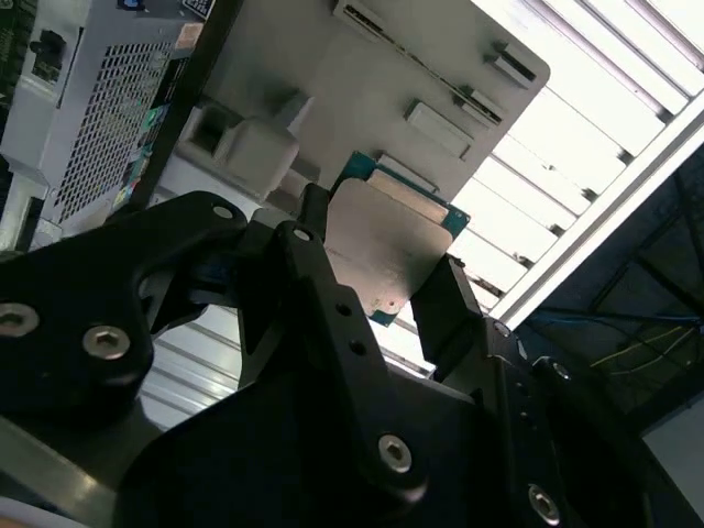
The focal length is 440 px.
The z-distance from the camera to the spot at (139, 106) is 27 centimeters.
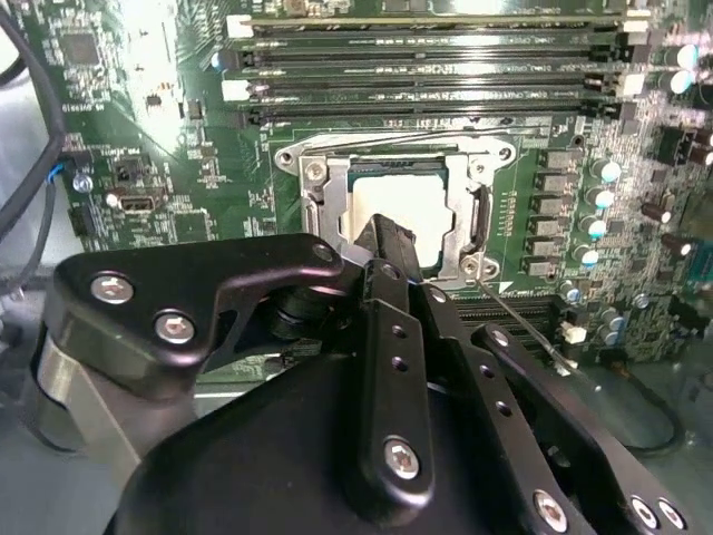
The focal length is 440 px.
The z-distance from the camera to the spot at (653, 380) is 23 centimeters.
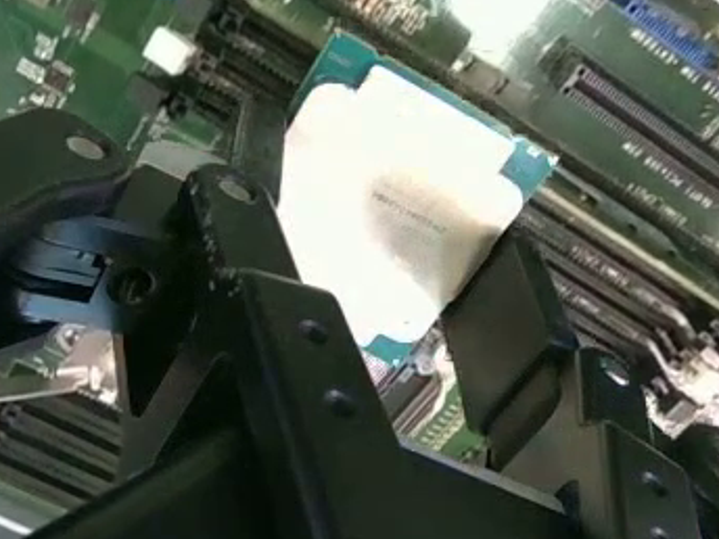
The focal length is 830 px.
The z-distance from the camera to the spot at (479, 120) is 14 centimeters.
